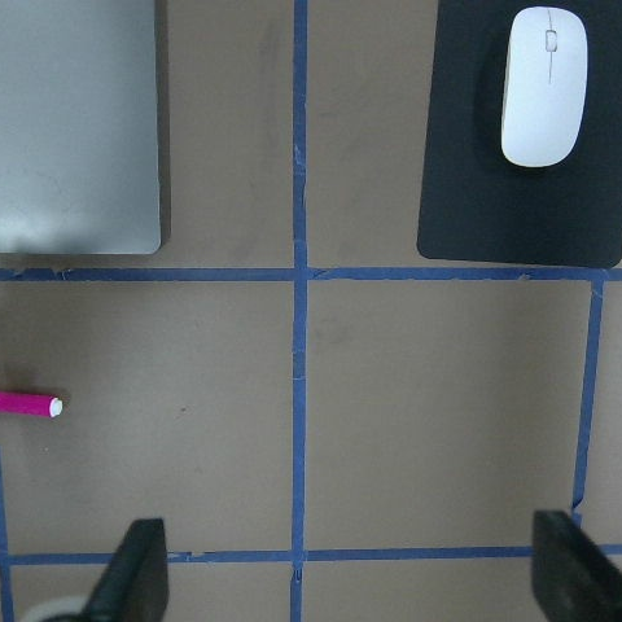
[INFO] the mouse lateral position vs fingertips (inches; use signs: + is right): 6.4
[INFO] distance camera to the mouse (inches): 16.9
[INFO] fingers-to-mouse vertical offset, gripper frame (inches; count down as positive): -7.9
